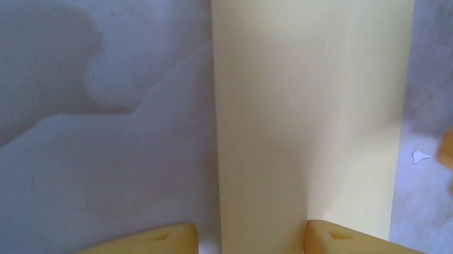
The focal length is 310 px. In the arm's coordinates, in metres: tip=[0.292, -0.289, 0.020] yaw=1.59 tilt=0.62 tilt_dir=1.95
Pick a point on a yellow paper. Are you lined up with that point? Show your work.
Yellow paper: at (312, 7)
Spot straight below the gripper: (240, 227)
Gap right in the picture ≈ 0.025 m
Gap up in the picture ≈ 0.067 m
Picture right, in the arm's axes = (cos(yaw), sin(yaw)) = (cos(1.59), sin(1.59)) = (-0.019, 1.000)
Picture up, in the arm's axes = (-sin(yaw), cos(yaw)) = (-1.000, -0.019)
Move = gap right × picture right + gap up × picture up = 0.025 × (-0.019, 1.000) + 0.067 × (-1.000, -0.019) = (-0.067, 0.024) m
New position = tip + move = (0.292, -0.289) + (-0.067, 0.024) = (0.225, -0.265) m
Length of the move = √((-0.067)² + 0.024²) = 0.071 m
Lined up (within 0.02 m)? 0.071 ≥ 0.02, so no
